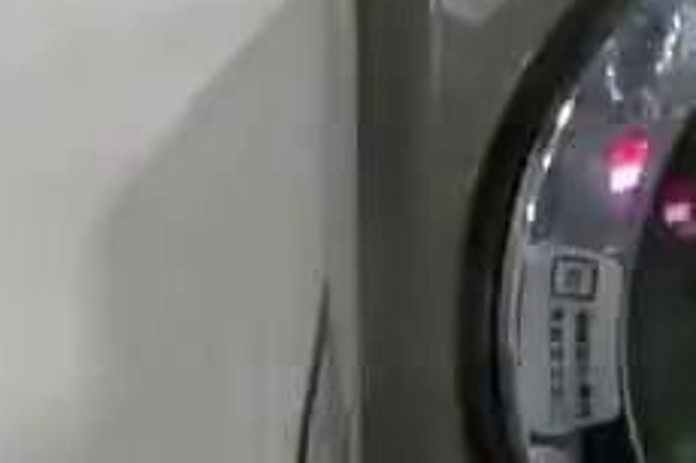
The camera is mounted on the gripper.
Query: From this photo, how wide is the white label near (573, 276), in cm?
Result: Around 5.2cm, I'd say.
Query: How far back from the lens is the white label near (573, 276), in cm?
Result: Approximately 55.8cm.
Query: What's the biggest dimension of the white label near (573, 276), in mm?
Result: Estimated 101mm.
